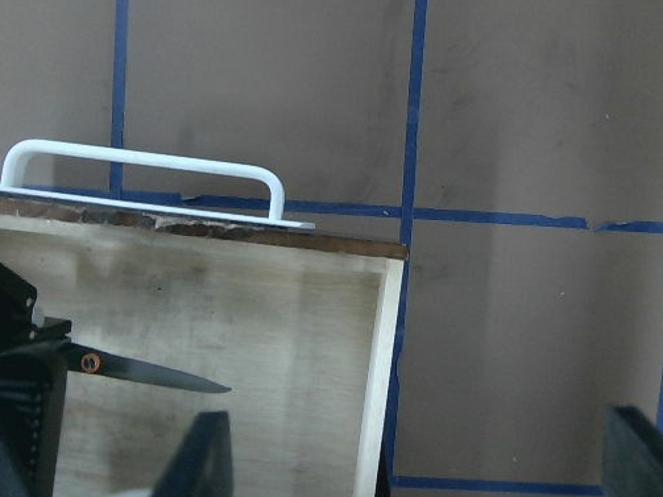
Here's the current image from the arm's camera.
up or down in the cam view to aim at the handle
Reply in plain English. Nudge it up.
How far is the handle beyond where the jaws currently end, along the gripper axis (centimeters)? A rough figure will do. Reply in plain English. 21 cm in the pointing direction.
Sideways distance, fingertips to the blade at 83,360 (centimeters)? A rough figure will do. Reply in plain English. Close to 17 cm left.
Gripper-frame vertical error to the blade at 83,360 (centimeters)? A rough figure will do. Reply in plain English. Move 5 cm down.
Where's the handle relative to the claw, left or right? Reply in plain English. It's left for the handle.
